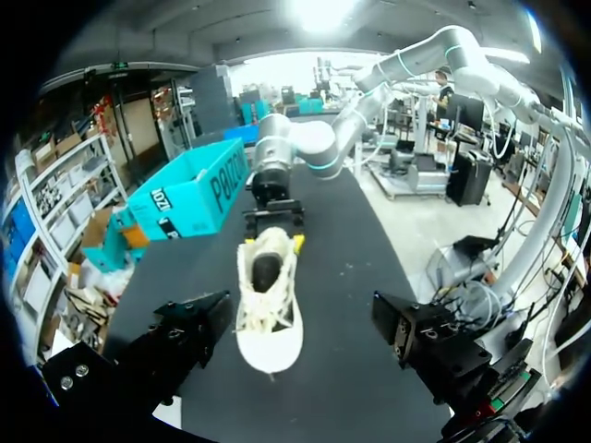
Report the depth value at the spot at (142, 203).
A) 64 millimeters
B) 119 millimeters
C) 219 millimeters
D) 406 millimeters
D
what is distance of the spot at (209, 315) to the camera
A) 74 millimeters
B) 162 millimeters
A
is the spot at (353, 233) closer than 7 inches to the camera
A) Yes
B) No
B
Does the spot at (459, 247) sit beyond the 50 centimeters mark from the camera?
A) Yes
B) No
A
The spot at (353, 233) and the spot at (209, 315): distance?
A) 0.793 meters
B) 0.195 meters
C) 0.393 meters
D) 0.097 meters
C
